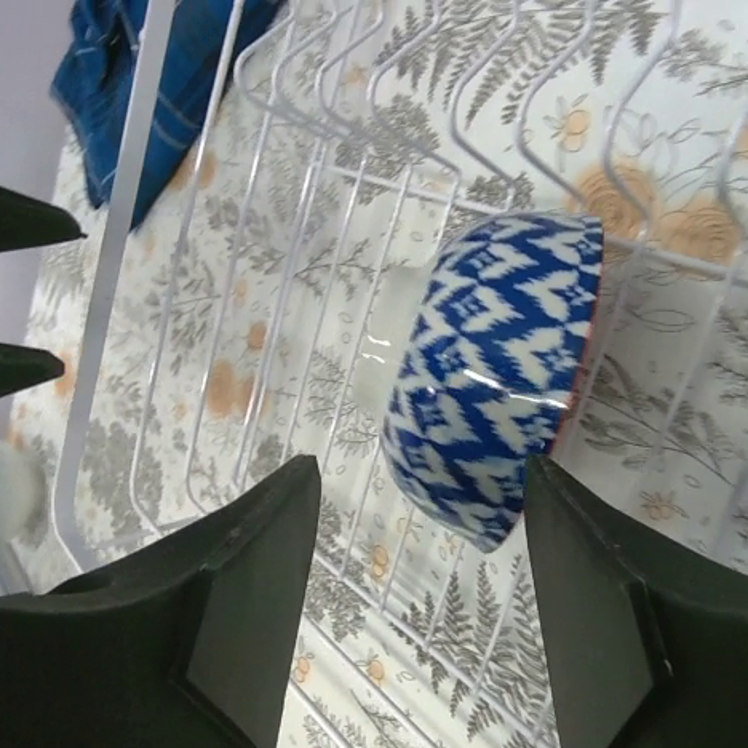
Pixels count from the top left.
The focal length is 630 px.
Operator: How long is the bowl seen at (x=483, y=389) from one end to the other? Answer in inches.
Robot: Maybe 3.6 in.
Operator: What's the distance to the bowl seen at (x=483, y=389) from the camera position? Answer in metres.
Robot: Maybe 0.155 m.
